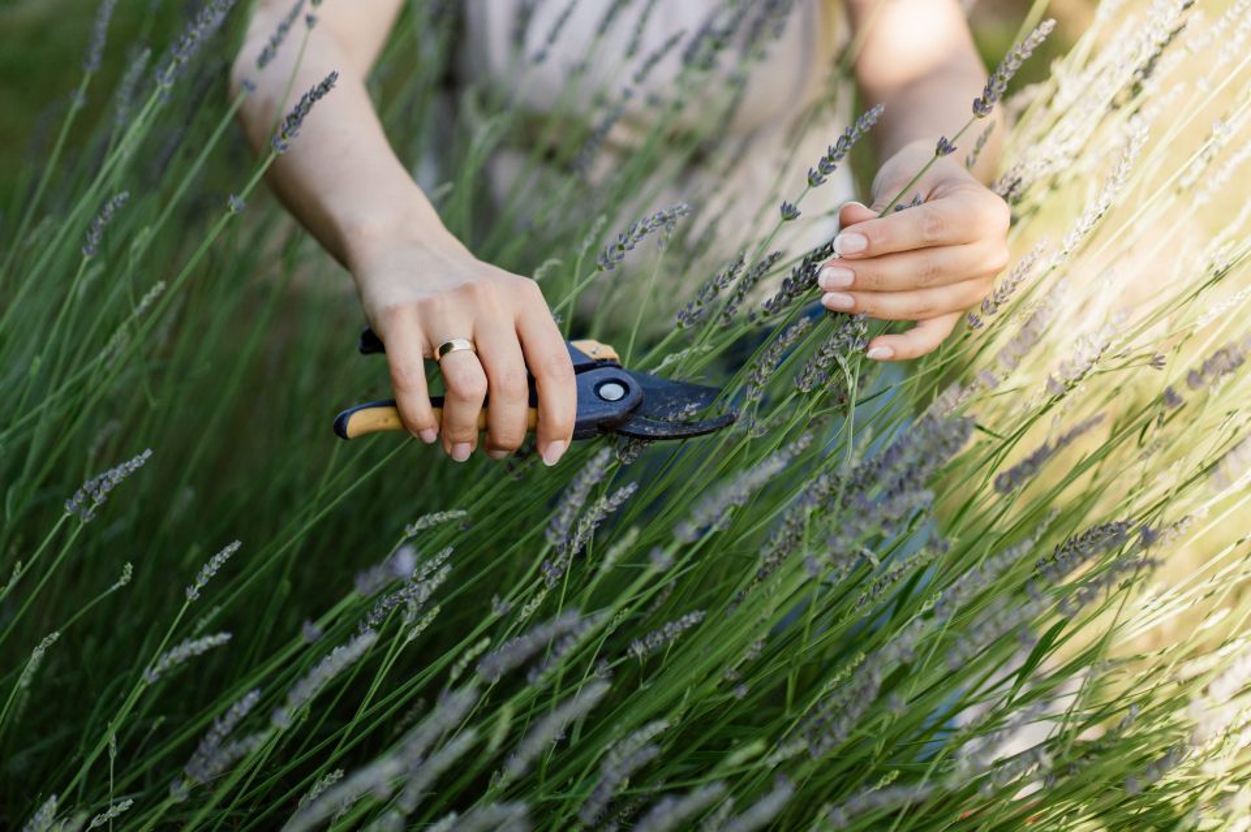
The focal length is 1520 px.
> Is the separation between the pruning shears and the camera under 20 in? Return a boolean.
False
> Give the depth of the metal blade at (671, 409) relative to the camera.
30.4 in.
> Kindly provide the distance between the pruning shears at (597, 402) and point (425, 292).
4.1 in.
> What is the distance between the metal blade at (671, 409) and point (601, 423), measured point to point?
1.5 in.
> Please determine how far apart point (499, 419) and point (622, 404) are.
2.4 in.
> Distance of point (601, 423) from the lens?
29.9 in.
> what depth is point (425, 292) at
30.2 in.
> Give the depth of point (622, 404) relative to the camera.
29.9 in.
